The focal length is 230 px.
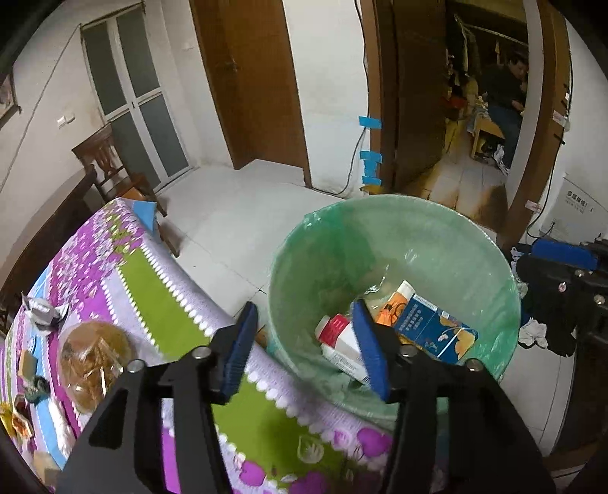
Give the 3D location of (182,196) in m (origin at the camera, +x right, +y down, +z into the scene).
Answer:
(-1.112, -0.499, 1.843)

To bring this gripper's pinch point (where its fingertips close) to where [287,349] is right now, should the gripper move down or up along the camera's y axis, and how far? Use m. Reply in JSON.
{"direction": "down", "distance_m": 0.037}

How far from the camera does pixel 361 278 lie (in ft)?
1.11

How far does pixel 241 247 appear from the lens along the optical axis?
1.28 m

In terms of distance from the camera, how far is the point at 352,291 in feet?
1.12

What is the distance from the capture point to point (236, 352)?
8.1cm

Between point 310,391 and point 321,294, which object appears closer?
point 310,391

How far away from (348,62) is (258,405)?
3.979 feet

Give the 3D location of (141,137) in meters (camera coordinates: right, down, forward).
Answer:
(-1.589, -1.099, 1.627)

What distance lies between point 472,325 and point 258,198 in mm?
1555

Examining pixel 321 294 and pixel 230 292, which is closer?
pixel 321 294

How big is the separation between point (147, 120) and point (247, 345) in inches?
97.66

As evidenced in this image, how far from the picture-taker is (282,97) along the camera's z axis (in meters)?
1.39

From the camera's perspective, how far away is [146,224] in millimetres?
461

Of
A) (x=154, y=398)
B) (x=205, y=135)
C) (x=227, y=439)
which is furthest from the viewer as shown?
(x=205, y=135)

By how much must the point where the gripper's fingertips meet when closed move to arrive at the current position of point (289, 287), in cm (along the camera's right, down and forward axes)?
(-1.6, 0.0, 9.2)

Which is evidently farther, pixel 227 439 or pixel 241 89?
pixel 241 89

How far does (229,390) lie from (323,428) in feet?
0.26

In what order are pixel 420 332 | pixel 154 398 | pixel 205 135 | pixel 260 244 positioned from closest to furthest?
pixel 154 398, pixel 420 332, pixel 260 244, pixel 205 135

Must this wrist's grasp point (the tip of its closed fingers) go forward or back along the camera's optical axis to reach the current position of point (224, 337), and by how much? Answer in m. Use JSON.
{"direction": "back", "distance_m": 0.044}

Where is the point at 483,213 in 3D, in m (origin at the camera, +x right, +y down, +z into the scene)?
(1.179, -0.253, 1.209)

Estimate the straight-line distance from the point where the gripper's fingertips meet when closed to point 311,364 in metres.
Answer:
0.08

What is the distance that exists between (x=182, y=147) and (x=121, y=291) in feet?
7.87

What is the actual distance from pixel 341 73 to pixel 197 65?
1.33 metres

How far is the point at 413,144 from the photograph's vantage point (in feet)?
4.25

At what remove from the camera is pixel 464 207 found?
1.27 metres

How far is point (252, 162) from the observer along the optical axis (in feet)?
6.68
